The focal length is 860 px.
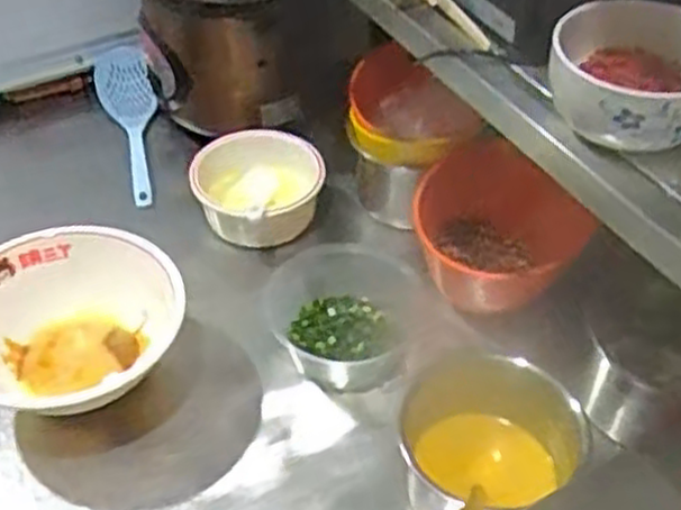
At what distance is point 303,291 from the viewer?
0.823 m

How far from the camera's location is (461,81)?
0.630 metres

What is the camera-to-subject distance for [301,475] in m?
0.699

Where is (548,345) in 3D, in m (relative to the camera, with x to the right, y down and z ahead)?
(0.200, 0.087, 0.817)

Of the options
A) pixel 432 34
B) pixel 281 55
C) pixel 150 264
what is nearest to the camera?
pixel 432 34

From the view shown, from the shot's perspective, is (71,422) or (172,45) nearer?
(71,422)

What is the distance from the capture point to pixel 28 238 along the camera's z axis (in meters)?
0.754

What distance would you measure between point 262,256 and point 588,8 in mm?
438

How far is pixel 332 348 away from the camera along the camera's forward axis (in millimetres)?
773

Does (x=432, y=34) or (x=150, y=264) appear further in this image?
(x=150, y=264)

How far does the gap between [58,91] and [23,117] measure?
0.052m

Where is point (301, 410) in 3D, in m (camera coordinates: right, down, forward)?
(-0.035, 0.139, 0.761)

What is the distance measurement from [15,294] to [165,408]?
0.539 ft

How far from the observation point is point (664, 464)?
2.481 ft

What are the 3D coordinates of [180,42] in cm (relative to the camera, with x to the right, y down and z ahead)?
(-17.0, -22.5, 93.1)

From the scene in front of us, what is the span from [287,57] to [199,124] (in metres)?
0.129

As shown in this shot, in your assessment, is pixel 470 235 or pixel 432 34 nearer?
pixel 432 34

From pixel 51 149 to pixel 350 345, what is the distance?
1.542 feet

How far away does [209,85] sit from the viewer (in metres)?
0.958

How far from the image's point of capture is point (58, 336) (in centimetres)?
75.2

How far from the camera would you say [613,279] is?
758 millimetres

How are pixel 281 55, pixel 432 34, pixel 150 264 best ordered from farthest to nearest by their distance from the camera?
1. pixel 281 55
2. pixel 150 264
3. pixel 432 34

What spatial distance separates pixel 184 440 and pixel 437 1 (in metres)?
0.407
